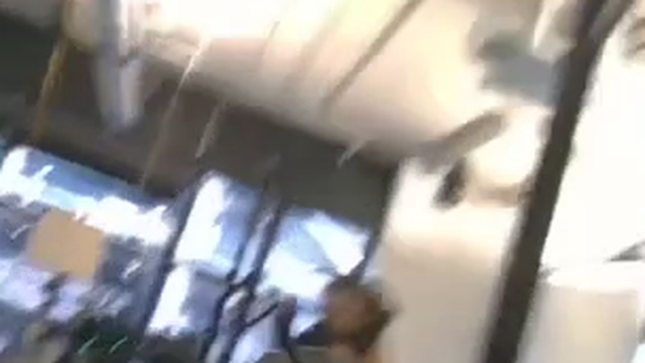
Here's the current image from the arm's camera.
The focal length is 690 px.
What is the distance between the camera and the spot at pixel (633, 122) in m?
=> 3.64 metres
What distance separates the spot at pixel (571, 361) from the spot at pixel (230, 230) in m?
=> 2.26 metres
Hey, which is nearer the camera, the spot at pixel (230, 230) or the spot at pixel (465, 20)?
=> the spot at pixel (465, 20)
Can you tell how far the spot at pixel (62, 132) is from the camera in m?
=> 4.45 metres
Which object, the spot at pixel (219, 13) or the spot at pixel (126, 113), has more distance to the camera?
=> the spot at pixel (126, 113)
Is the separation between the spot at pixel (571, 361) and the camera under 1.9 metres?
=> no
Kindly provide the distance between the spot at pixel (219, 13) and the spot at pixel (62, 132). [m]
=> 1.39 metres
